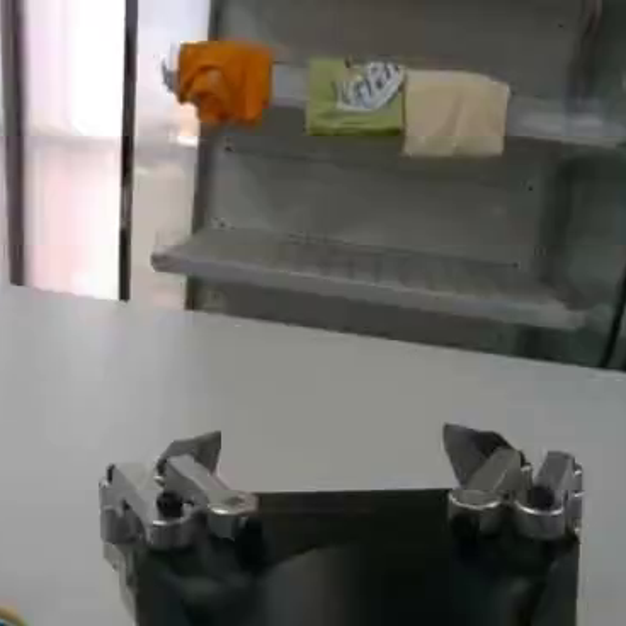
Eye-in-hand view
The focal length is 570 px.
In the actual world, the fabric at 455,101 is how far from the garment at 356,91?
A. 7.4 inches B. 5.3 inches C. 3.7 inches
A

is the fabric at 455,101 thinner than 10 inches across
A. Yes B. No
A

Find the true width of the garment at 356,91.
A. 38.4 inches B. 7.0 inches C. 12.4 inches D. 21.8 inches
B

